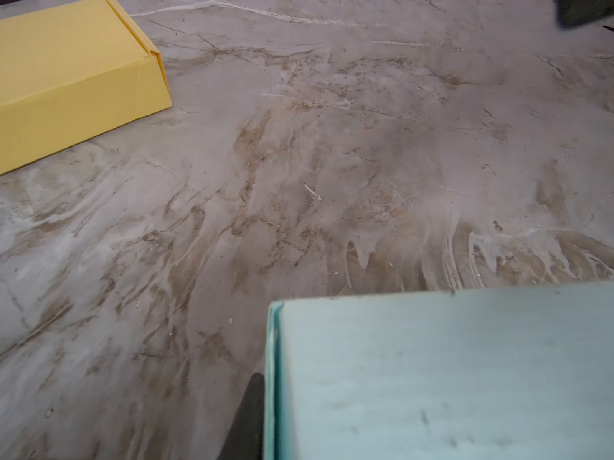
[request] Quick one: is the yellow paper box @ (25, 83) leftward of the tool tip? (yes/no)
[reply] Yes
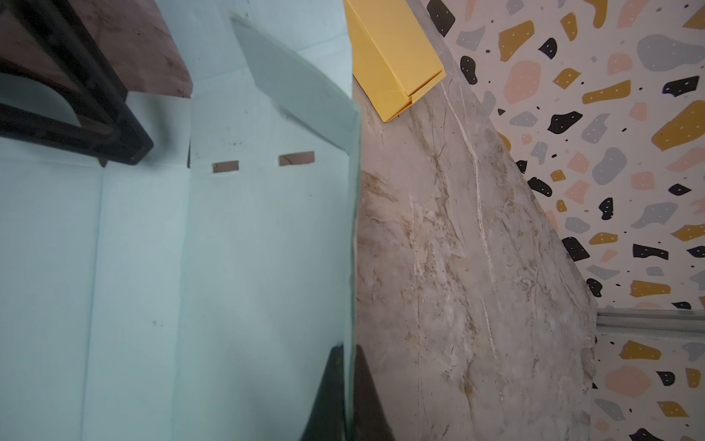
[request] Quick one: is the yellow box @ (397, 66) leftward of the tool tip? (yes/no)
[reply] No
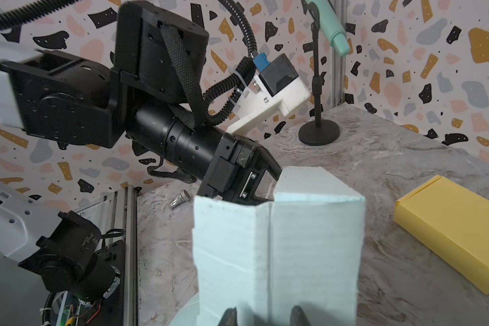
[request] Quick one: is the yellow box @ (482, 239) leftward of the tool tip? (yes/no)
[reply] No
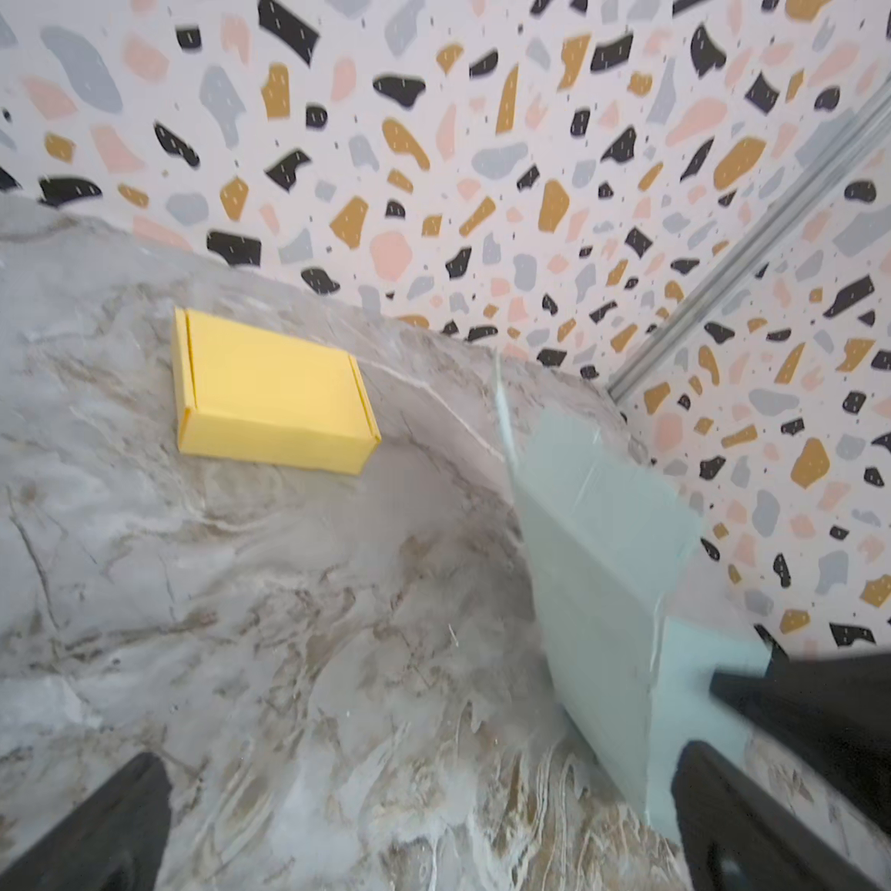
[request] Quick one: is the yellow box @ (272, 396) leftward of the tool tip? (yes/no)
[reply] Yes
